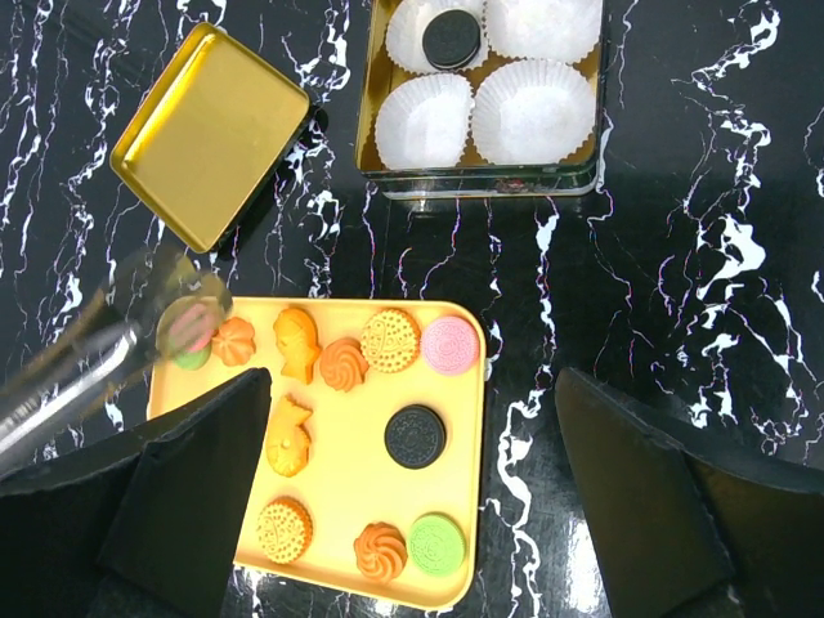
Input: Would a gripper nudging the orange cookie seen at (285, 522) straight to the image's vertical midline push it right or left?
Output: right
Input: To move the orange cookie seen at (285, 522) farther from the frame's centre, would a left or right pan of the camera help?
Output: right
